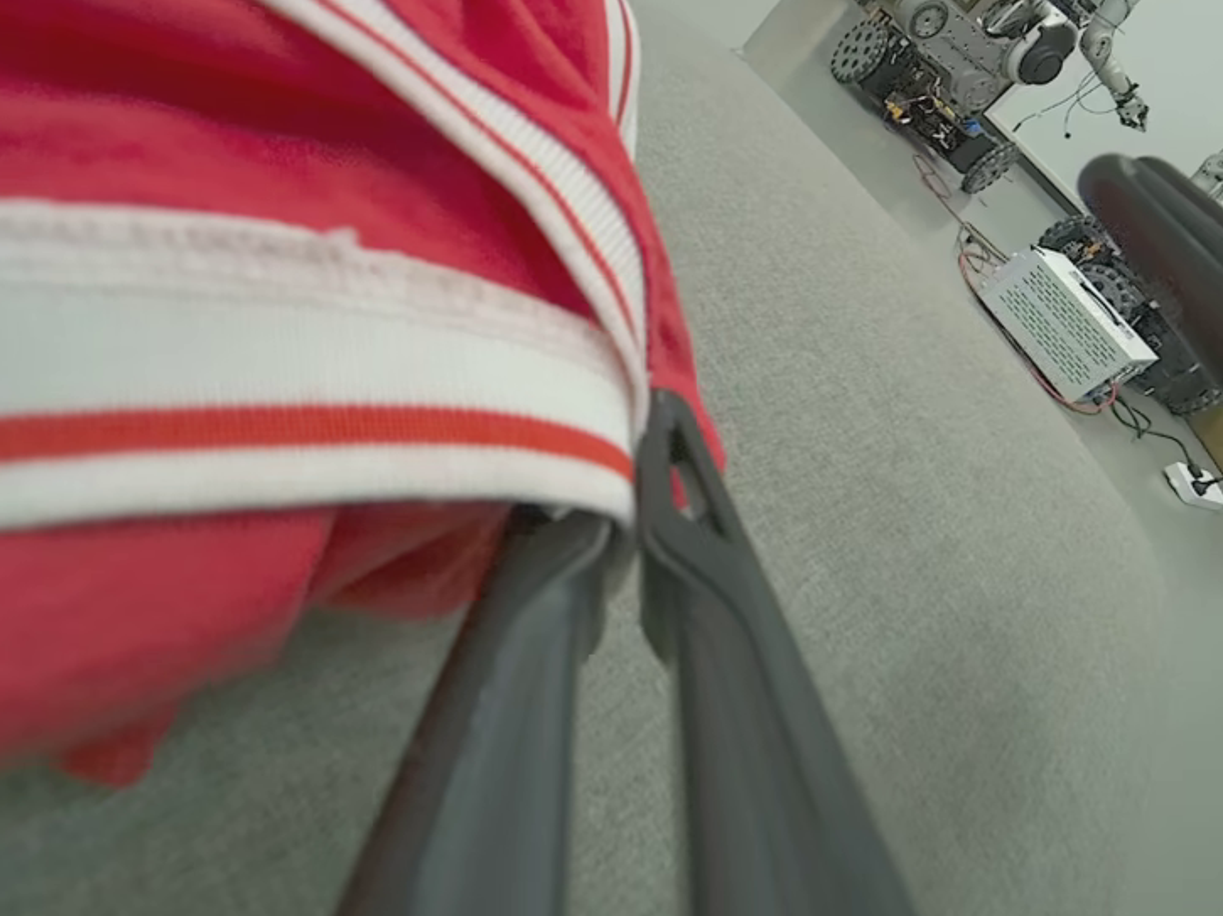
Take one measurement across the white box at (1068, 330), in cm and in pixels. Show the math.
True span: about 34.1 cm
Endpoints: (1006, 262), (1114, 381)
Apparent span = sqrt((1114 - 1006)^2 + (381 - 262)^2) = 161 px
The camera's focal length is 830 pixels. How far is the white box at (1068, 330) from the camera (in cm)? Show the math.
Depth = focal length * true span / apparent span = 830 * 34.1 / 161 = 175.8 cm
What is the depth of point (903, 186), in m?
2.32
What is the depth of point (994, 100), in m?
2.70
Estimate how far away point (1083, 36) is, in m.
2.57
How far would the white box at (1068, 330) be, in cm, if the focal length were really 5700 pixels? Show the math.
Depth = focal length * true span / apparent span = 5700 * 34.1 / 161 = 1207.3 cm
